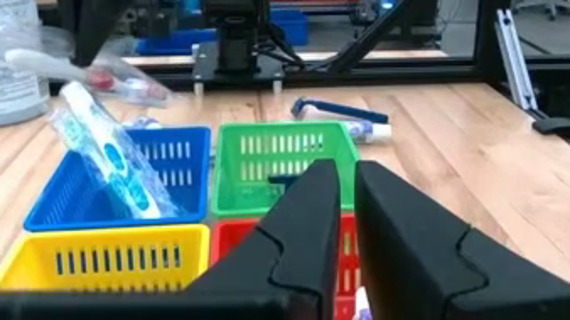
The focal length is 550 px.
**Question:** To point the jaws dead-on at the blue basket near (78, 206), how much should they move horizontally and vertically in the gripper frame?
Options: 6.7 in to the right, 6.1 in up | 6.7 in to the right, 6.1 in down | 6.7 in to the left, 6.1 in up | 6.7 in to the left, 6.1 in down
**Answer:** 6.7 in to the left, 6.1 in down

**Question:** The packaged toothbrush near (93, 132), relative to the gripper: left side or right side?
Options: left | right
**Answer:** left

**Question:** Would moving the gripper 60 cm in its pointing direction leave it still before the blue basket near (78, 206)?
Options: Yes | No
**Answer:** No

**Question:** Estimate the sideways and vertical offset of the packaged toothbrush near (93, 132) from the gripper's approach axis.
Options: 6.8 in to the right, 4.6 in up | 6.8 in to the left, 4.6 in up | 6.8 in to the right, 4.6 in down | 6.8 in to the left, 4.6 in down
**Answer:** 6.8 in to the left, 4.6 in down

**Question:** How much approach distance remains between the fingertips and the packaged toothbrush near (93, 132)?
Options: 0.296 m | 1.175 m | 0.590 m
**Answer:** 0.296 m

